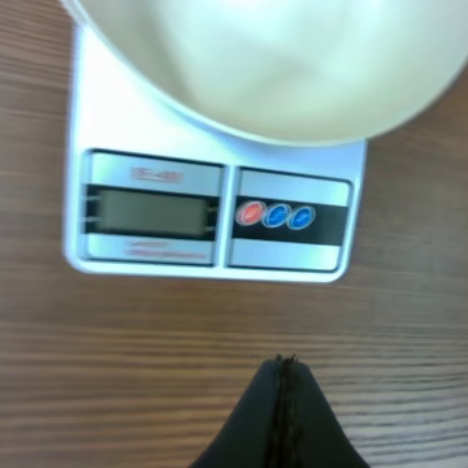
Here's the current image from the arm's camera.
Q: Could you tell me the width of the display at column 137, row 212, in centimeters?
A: 2.1
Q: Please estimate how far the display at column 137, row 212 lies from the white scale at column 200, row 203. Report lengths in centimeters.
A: 3.2
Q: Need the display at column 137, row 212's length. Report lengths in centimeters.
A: 5.2
